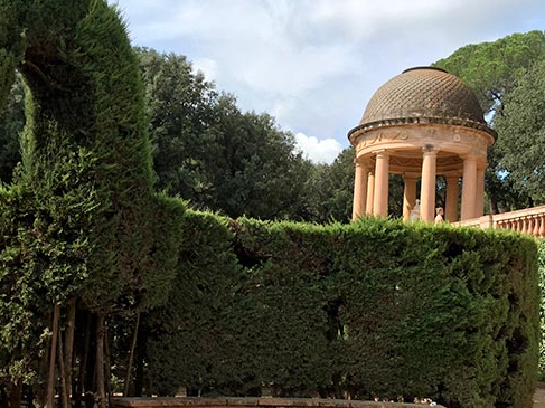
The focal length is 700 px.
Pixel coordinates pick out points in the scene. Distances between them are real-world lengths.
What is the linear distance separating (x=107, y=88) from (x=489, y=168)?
110 feet

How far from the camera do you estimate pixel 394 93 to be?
26.4 m

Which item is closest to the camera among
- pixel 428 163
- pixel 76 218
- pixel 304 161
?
pixel 76 218

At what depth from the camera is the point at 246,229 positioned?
12511 mm

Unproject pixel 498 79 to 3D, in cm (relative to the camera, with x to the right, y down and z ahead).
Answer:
(1538, -840, 4848)

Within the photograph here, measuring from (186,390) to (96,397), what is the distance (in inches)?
77.2

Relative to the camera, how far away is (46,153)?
33.2ft

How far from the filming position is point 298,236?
12.8 metres

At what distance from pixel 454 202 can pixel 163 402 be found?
23.2 m

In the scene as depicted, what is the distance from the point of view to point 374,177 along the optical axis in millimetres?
27477

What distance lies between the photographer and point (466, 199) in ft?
85.0

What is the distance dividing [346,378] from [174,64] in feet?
73.8

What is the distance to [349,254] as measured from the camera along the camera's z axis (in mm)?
12979

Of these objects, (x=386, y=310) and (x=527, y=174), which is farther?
(x=527, y=174)

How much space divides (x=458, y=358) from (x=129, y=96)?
7.44 meters

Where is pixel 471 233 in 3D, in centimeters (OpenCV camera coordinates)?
(378, 56, 1331)

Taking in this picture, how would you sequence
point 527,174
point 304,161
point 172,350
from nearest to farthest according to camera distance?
point 172,350 < point 527,174 < point 304,161

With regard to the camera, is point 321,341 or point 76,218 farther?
point 321,341

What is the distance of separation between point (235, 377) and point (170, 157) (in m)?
19.5

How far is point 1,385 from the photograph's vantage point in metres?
9.91

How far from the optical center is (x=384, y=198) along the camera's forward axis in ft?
84.8

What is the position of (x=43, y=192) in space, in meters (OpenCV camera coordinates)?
(-3.27, -0.16, 9.96)

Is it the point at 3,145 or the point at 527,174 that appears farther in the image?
the point at 527,174
